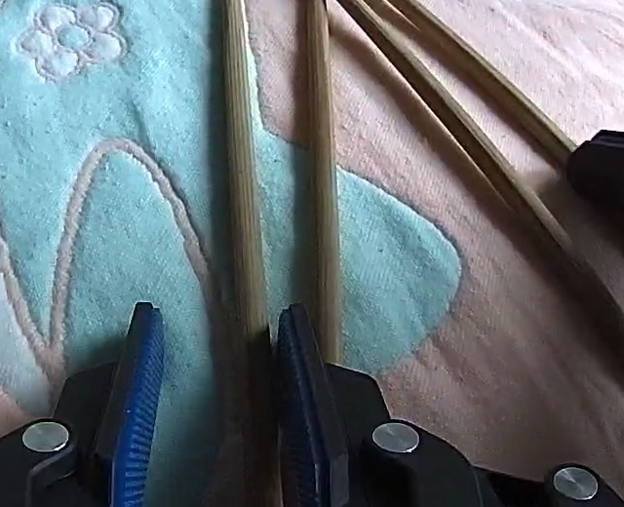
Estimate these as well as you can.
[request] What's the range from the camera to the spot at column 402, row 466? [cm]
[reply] The scene depth at the spot at column 402, row 466 is 7.6 cm.
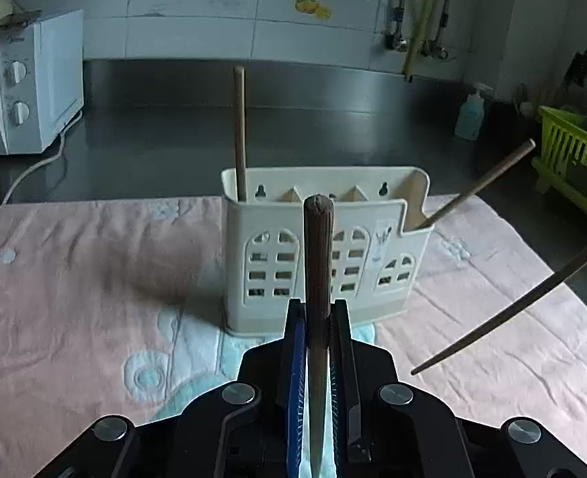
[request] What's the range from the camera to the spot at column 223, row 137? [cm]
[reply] The scene depth at the spot at column 223, row 137 is 84.1 cm.
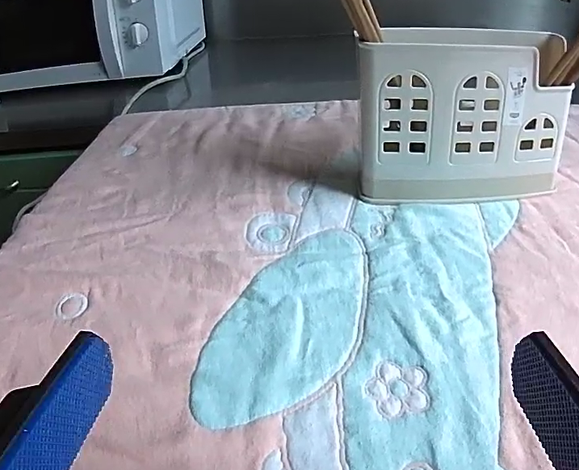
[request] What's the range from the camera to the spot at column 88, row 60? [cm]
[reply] The scene depth at the spot at column 88, row 60 is 82.8 cm.
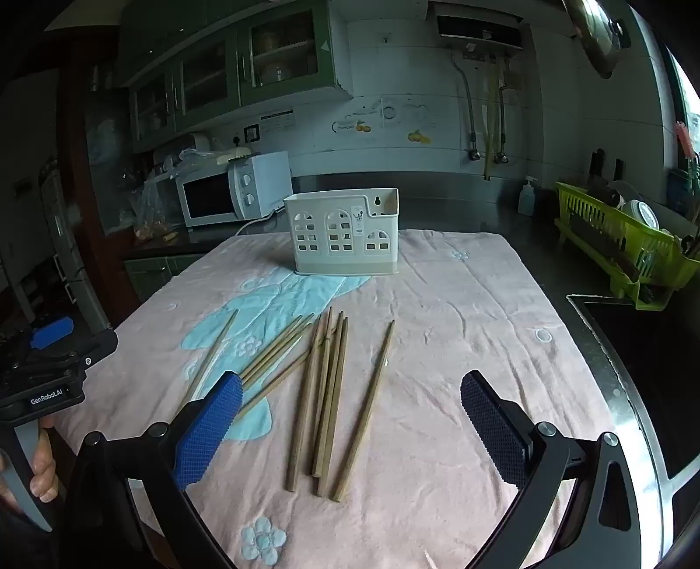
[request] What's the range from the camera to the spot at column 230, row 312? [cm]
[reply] The scene depth at the spot at column 230, row 312 is 41.2 cm.
